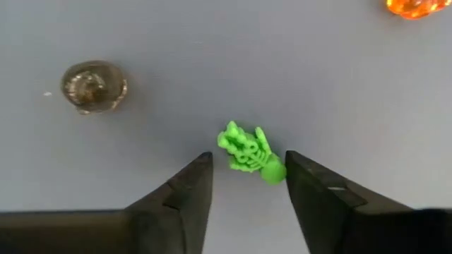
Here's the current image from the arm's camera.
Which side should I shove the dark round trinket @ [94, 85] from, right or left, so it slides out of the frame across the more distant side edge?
Left

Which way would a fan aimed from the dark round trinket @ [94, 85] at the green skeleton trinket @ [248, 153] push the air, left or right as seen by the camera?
Right

